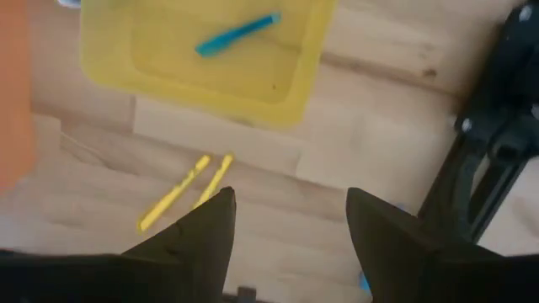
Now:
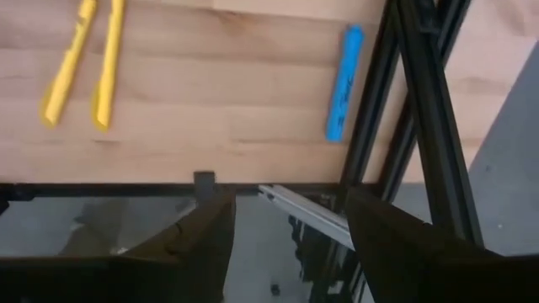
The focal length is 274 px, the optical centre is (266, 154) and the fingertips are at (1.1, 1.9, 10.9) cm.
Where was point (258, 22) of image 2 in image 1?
[329, 191]
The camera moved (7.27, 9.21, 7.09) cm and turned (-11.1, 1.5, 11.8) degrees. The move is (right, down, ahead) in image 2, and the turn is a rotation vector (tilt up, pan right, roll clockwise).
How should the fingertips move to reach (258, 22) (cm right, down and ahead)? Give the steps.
Match in image 1: (329, 191)
Lens distortion: small
Corrected for the turn = (329, 191) rotated by (11.1, -1.5, -11.8) degrees = (322, 125)
Shift in y = 125 - 22 = 103 px
Pixels from centre = 125 - 154 = -29 px
Depth = (focal length * move down - pixels from centre * move ahead) / shift = (274 * 9.21 - (-29) * 7.09) / 103 = (2523.54 - (-205.61)) / 103 = 2729.15 / 103 = 26.5 cm
Right of the camera ~ -0.7 cm
Down from the camera ~ -12.9 cm
Offset = (right, down, depth) - fingertips = (-0.7, -12.9, 26.5) - (1.1, 1.9, 10.9) = (-1.8, -14.8, 15.6) cm
Is that point where the fingertips would close? no
